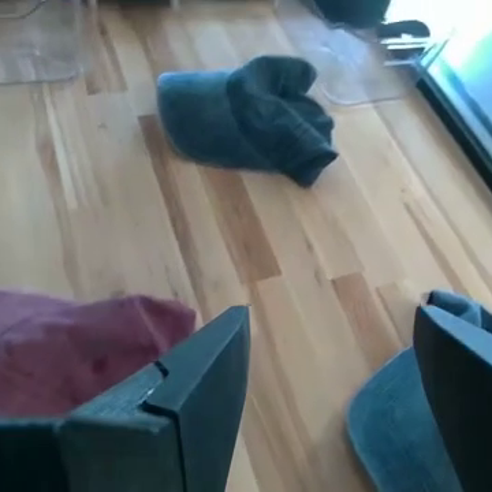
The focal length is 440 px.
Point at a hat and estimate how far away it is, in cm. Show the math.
Location: (245, 122)
Endpoints: (171, 141), (325, 114)
Size in pixels = √((325 − 171)² + (141 − 114)²) = 156 px
Physical size ≈ 18.3 cm
Distance = focal length × physical size / size in pixels = 440 × 18.3 / 156 = 51.6 cm
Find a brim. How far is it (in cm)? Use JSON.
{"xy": [394, 432], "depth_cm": 34.5}
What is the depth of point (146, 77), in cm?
52.7
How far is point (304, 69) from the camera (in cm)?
54.3
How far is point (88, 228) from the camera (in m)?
0.407
